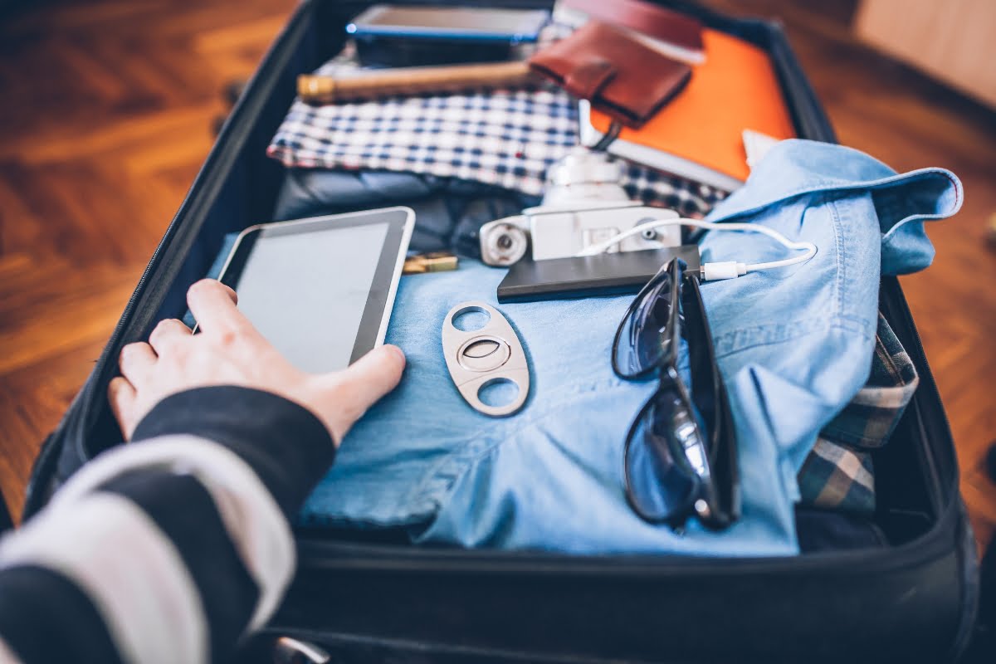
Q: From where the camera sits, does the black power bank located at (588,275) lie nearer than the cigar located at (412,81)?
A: Yes
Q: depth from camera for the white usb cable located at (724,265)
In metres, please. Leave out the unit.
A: 0.437
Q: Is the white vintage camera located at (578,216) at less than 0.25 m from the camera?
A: No
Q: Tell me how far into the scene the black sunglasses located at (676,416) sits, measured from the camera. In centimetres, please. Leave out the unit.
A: 36.9
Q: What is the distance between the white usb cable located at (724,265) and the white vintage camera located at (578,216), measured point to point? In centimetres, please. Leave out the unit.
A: 9.7
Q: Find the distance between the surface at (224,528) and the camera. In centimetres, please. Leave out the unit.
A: 31.2
